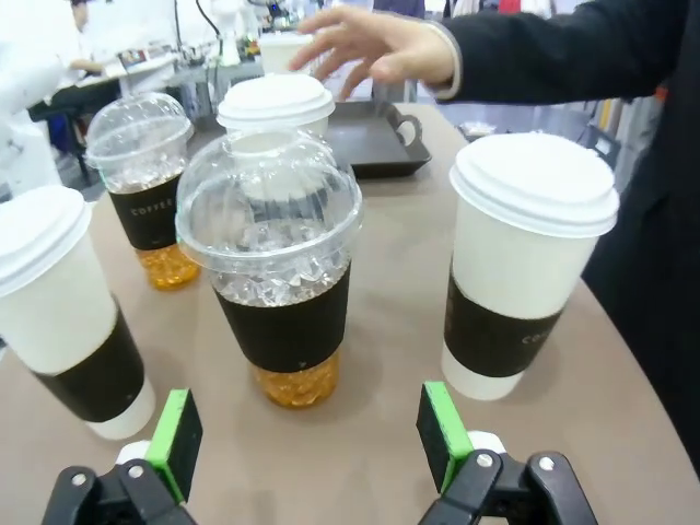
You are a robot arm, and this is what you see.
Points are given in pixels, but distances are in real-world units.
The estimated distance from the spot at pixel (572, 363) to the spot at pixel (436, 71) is 10.3 inches.
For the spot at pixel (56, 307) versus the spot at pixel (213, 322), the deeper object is the spot at pixel (213, 322).
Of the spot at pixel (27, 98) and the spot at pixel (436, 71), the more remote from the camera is the spot at pixel (27, 98).
